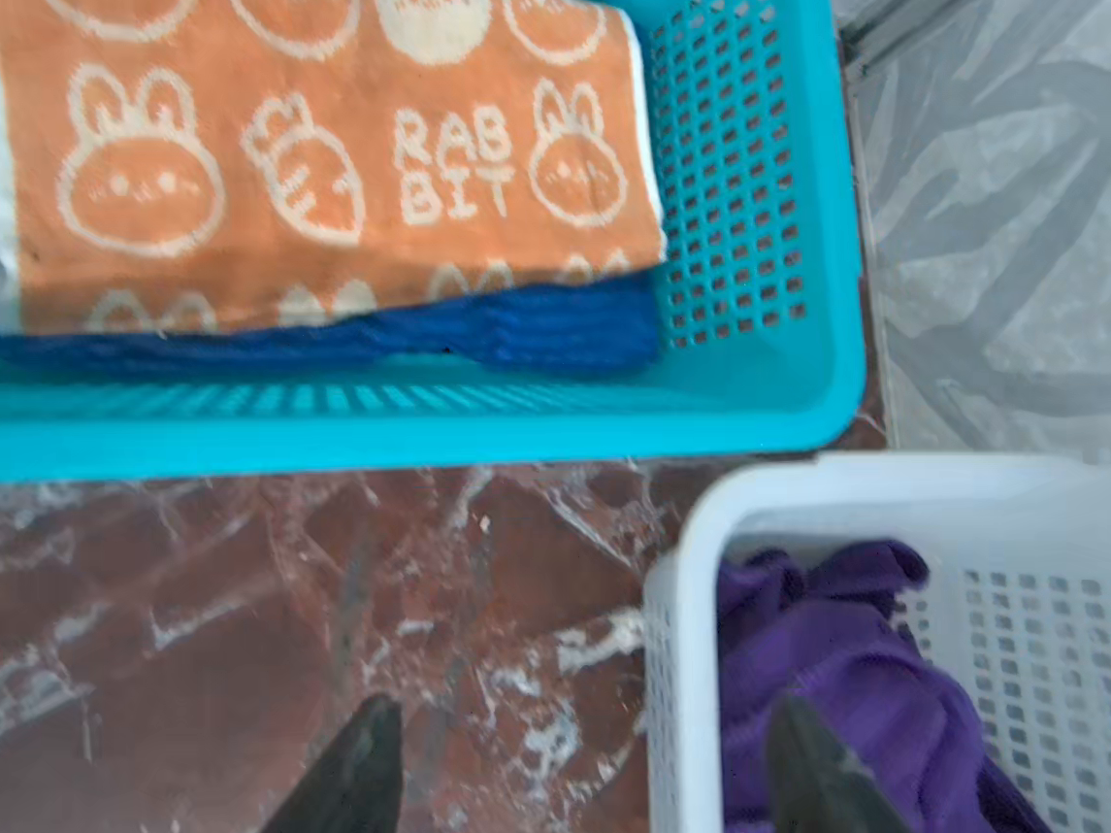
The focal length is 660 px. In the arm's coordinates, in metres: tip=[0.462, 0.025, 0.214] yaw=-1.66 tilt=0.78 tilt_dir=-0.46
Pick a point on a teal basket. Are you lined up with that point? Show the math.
Teal basket: pixel (274, 430)
Spot straight below the gripper: (409, 594)
Gap right in the image ≈ -0.050 m
Gap up in the image ≈ 0.050 m
Image right, in the arm's axes = (cos(yaw), sin(yaw)) = (cos(-1.66), sin(-1.66)) = (-0.089, -0.996)
Image up, in the arm's axes = (-sin(yaw), cos(yaw)) = (0.996, -0.089)
Move = gap right × image right + gap up × image up = -0.050 × (-0.089, -0.996) + 0.050 × (0.996, -0.089) = (0.054, 0.045) m
Goal = tip + move = (0.462, 0.025) + (0.054, 0.045) = (0.516, 0.070) m
Distance to move = √(0.054² + 0.045²) = 0.070 m
Lined up (within 0.02 m)? 0.070 ≥ 0.02, so no
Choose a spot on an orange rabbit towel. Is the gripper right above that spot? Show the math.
Orange rabbit towel: pixel (315, 126)
Spot straight below the gripper: (409, 594)
Gap right in the image ≈ -0.052 m
Gap up in the image ≈ 0.174 m
Image right, in the arm's axes = (cos(yaw), sin(yaw)) = (cos(-1.66), sin(-1.66)) = (-0.089, -0.996)
Image up, in the arm's axes = (-sin(yaw), cos(yaw)) = (0.996, -0.089)
Move = gap right × image right + gap up × image up = -0.052 × (-0.089, -0.996) + 0.174 × (0.996, -0.089) = (0.178, 0.036) m
Goal = tip + move = (0.462, 0.025) + (0.178, 0.036) = (0.640, 0.061) m
Distance to move = √(0.178² + 0.036²) = 0.182 m
Lined up (within 0.02 m)? 0.182 ≥ 0.02, so no
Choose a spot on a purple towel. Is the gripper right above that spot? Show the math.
Purple towel: pixel (859, 673)
Spot straight below the gripper: (409, 594)
Gap right in the image ≈ 0.160 m
Gap up in the image ≈ -0.025 m
Image right, in the arm's axes = (cos(yaw), sin(yaw)) = (cos(-1.66), sin(-1.66)) = (-0.089, -0.996)
Image up, in the arm's axes = (-sin(yaw), cos(yaw)) = (0.996, -0.089)
Move = gap right × image right + gap up × image up = 0.160 × (-0.089, -0.996) + (-0.025) × (0.996, -0.089) = (-0.039, -0.157) m
Goal = tip + move = (0.462, 0.025) + (-0.039, -0.157) = (0.423, -0.132) m
Distance to move = √((-0.039)² + (-0.157)²) = 0.162 m
Lined up (within 0.02 m)? 0.162 ≥ 0.02, so no
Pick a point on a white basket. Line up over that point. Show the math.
White basket: pixel (686, 673)
Spot straight below the gripper: (409, 594)
Gap right in the image ≈ 0.075 m
Gap up in the image ≈ -0.015 m
Image right, in the arm's axes = (cos(yaw), sin(yaw)) = (cos(-1.66), sin(-1.66)) = (-0.089, -0.996)
Image up, in the arm's axes = (-sin(yaw), cos(yaw)) = (0.996, -0.089)
Move = gap right × image right + gap up × image up = 0.075 × (-0.089, -0.996) + (-0.015) × (0.996, -0.089) = (-0.022, -0.073) m
Goal = tip + move = (0.462, 0.025) + (-0.022, -0.073) = (0.440, -0.048) m
Distance to move = √((-0.022)² + (-0.073)²) = 0.076 m
Lined up to begin with (within 0.02 m)? 0.076 ≥ 0.02, so no
